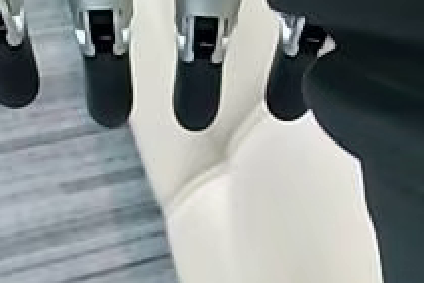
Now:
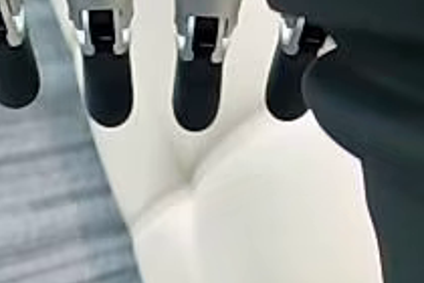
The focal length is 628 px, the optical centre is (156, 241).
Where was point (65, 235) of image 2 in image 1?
[98, 219]
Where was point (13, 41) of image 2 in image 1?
on the gripper
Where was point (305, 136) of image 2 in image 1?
hidden
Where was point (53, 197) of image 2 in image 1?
[86, 178]
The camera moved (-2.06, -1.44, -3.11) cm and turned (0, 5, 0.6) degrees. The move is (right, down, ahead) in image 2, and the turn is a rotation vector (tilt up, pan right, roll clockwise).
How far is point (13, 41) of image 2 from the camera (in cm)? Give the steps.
In image 1: it moves with the camera, so can't triangulate
Depth: about 16.1 cm
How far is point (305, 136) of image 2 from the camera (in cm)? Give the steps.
In image 1: hidden, so can't triangulate
Depth: about 34.3 cm
